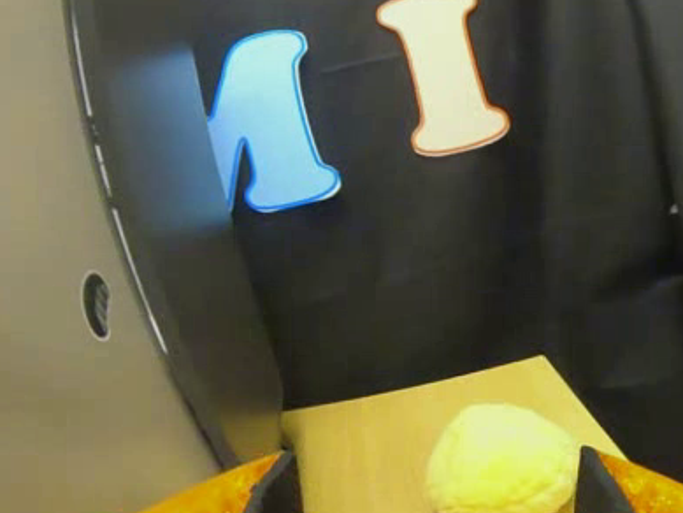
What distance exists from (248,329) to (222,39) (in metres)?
0.465

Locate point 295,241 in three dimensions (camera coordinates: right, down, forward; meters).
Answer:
(-0.067, -0.024, 0.812)

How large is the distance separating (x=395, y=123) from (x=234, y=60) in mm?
261

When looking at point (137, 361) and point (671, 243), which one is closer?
point (137, 361)

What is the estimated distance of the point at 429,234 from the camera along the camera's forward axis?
0.836 m

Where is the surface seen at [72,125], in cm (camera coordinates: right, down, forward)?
(-16.7, -8.6, 30.8)

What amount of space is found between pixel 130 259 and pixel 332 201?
479 millimetres

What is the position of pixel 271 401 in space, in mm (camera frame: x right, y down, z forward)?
(-84, 187, 621)

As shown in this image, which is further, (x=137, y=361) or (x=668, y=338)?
(x=668, y=338)

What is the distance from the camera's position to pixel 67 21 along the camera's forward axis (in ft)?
0.988

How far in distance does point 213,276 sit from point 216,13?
472 mm

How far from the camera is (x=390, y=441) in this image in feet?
2.344

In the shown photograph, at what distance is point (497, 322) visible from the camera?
872 mm

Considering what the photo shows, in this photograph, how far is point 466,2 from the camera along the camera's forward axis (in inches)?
30.67

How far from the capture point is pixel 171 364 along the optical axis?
38.6cm

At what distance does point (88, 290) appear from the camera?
0.977 feet

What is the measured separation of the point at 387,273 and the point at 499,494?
0.424m

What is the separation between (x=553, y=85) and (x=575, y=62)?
54 millimetres

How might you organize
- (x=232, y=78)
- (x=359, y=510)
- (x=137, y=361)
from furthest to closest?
1. (x=232, y=78)
2. (x=359, y=510)
3. (x=137, y=361)

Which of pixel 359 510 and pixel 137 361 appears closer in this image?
pixel 137 361

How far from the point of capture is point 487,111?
810mm

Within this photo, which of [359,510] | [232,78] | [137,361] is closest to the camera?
[137,361]

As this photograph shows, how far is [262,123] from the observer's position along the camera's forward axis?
0.767m
